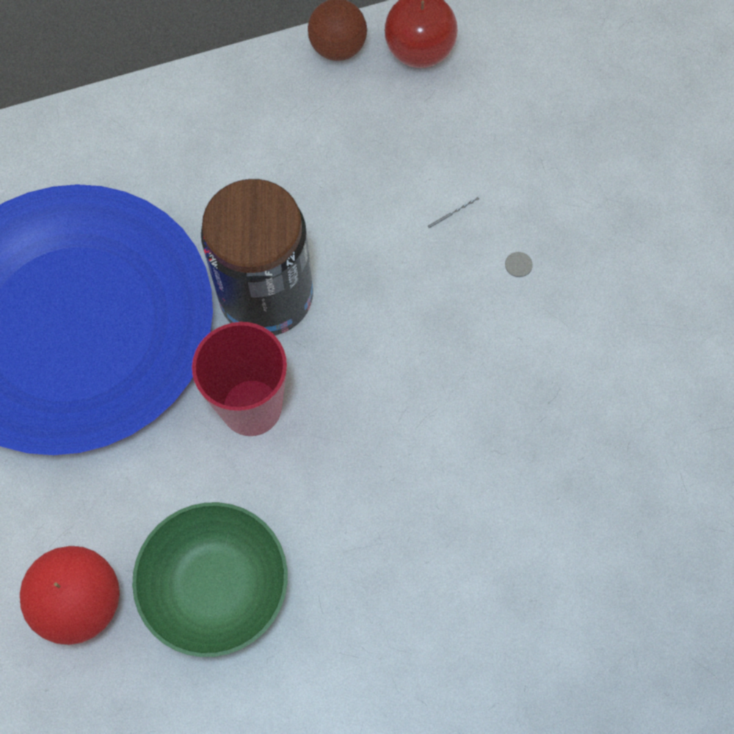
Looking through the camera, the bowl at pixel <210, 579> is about 39 inches away.
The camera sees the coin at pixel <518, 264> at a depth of 43 inches.
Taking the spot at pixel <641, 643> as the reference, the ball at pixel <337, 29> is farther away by 6 inches.
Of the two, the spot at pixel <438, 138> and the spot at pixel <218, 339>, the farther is the spot at pixel <438, 138>.
